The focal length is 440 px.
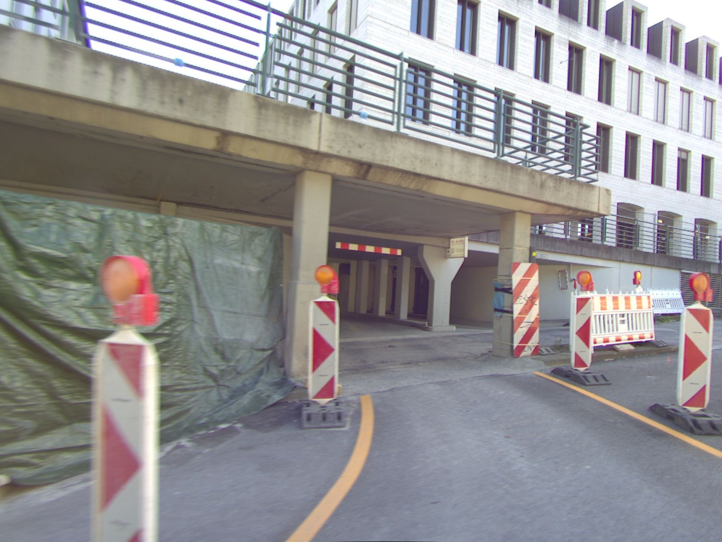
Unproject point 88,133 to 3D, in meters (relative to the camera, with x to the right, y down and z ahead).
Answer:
(-3.10, -1.50, 5.29)

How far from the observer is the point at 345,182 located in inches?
264

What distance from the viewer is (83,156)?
22.3 feet

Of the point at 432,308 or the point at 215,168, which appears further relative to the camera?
the point at 432,308

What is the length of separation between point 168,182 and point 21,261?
5222mm

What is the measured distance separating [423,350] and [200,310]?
214 inches

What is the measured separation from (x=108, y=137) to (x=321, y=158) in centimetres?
245

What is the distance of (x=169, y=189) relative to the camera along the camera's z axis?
8714 millimetres

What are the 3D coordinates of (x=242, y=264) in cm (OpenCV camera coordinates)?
(-142, -7, 545)

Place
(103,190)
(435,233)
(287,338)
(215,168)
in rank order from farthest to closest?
1. (435,233)
2. (103,190)
3. (215,168)
4. (287,338)

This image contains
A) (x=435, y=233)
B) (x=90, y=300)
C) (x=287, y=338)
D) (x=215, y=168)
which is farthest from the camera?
(x=435, y=233)

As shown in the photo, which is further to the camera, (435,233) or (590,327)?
(435,233)

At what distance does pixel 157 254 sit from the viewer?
4.27 metres

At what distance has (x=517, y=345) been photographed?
25.0 feet

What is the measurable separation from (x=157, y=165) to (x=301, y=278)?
10.0 ft

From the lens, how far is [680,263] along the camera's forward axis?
707 inches

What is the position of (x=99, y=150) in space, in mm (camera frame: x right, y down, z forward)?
(-3648, -1621, 6481)

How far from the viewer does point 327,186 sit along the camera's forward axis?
6138 millimetres

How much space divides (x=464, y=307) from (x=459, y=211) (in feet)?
30.7

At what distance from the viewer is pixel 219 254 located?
509 cm

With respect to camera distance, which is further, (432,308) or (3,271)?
(432,308)

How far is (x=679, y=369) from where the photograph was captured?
4.55 meters

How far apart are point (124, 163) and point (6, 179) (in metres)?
3.16
